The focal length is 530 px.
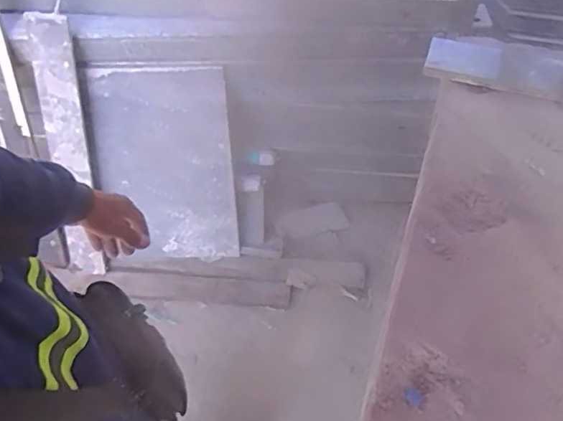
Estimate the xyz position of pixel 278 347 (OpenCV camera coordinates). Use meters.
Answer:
(-0.009, 0.381, 1.482)

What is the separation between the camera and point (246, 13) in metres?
1.249

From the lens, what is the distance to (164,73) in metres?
1.326

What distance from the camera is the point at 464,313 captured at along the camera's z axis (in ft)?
2.429

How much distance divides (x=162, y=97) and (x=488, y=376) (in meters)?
1.018

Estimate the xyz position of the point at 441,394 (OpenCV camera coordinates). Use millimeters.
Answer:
(205, 237, 682)

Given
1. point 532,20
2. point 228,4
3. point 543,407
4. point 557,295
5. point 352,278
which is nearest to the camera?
point 543,407

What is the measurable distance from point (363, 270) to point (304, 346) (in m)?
0.303

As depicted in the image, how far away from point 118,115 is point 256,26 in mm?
426

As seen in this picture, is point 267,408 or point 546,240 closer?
point 546,240

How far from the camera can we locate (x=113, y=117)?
4.550ft

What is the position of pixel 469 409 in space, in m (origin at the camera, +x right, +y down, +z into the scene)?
(0.236, 0.250, 0.669)

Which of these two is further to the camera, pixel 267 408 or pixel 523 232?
pixel 267 408

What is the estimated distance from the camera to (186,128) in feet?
4.649

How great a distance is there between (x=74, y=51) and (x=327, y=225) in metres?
0.860

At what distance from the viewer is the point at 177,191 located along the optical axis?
4.888 feet

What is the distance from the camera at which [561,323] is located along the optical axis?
0.726 metres

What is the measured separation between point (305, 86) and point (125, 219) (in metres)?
0.727

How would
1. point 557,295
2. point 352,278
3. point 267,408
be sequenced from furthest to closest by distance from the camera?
point 352,278
point 267,408
point 557,295

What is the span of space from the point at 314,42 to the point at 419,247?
64.9 cm

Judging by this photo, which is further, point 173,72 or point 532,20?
point 532,20

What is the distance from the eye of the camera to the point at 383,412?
0.666m

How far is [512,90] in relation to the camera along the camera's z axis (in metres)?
0.987
